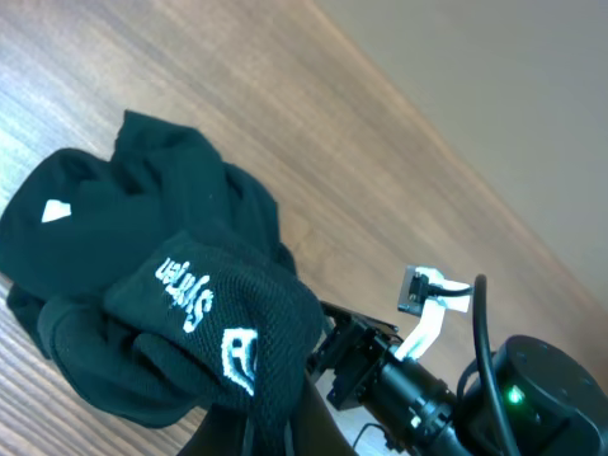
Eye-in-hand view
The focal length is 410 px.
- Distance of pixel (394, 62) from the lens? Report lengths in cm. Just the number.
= 58.7
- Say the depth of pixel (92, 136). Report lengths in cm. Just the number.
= 36.4
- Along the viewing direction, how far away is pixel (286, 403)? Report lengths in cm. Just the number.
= 7.0
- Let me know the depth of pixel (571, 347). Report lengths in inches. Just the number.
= 27.3
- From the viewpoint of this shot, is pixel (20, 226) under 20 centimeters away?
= No
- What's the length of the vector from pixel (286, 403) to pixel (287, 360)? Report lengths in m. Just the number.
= 0.012
